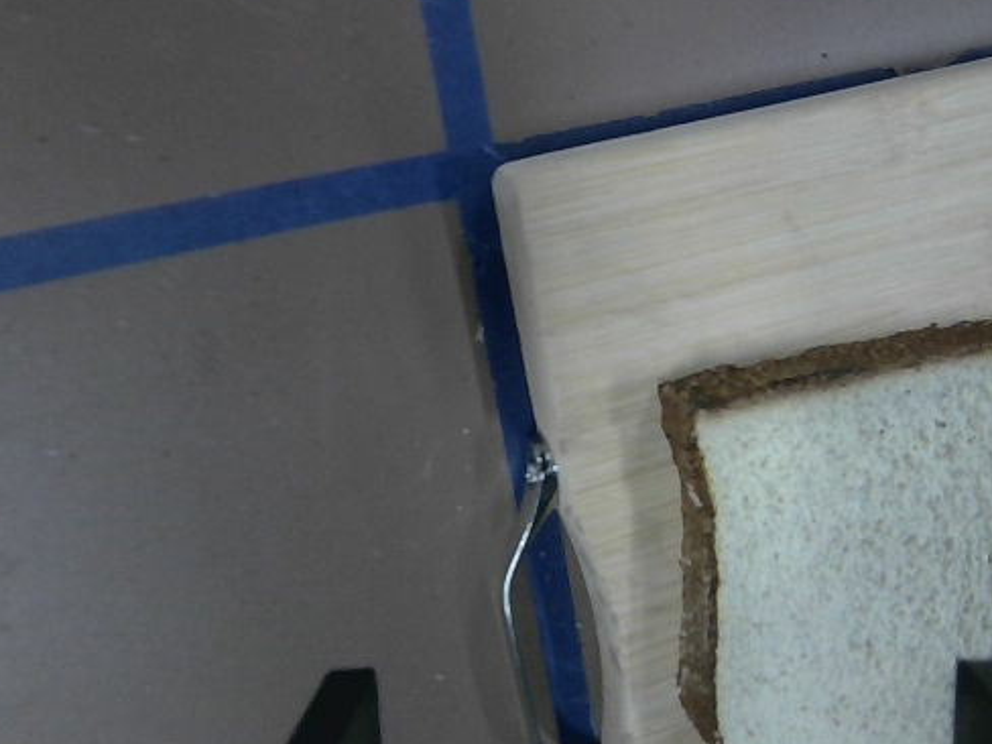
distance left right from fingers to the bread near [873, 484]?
Right 0.055 m

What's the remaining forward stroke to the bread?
0.066 m

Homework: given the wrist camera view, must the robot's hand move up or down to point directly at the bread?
Up

